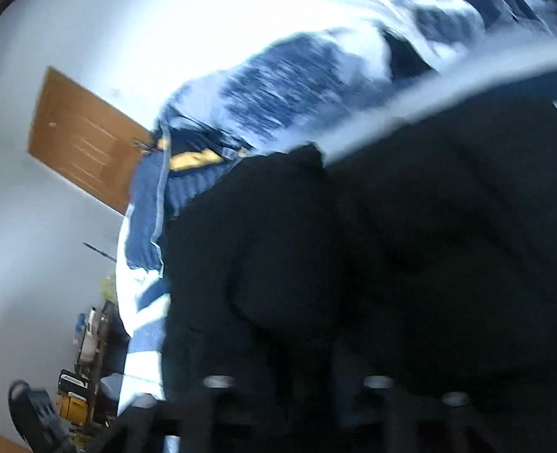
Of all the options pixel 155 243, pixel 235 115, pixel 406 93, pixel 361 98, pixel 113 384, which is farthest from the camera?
pixel 113 384

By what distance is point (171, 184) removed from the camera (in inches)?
28.80

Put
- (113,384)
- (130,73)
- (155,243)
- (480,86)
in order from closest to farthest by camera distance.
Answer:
(480,86), (155,243), (113,384), (130,73)

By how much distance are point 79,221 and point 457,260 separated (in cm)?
264.2

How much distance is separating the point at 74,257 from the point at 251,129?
6.734 ft

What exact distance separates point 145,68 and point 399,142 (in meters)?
1.82

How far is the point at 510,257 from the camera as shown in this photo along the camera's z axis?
109 millimetres

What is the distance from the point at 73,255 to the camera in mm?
1700

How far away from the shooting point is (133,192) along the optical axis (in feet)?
2.67

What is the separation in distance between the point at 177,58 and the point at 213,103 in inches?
45.29

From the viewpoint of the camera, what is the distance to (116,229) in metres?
2.20

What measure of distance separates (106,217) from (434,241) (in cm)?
270.8

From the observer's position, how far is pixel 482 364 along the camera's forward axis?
9.0cm

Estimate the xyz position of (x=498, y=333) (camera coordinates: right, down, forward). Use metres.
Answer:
(0.120, 0.053, 0.093)

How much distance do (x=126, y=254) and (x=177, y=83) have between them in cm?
123.2

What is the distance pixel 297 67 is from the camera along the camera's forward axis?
473 millimetres

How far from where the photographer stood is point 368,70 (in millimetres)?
415

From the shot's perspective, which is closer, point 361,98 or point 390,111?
point 390,111

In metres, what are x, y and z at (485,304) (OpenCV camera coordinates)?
(0.119, 0.040, 0.108)

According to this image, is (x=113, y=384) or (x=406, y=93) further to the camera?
(x=113, y=384)

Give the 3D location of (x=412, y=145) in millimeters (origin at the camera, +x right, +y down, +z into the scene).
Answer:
(122, -80, 210)

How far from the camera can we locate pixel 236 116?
0.61 m

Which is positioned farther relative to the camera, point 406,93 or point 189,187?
point 189,187
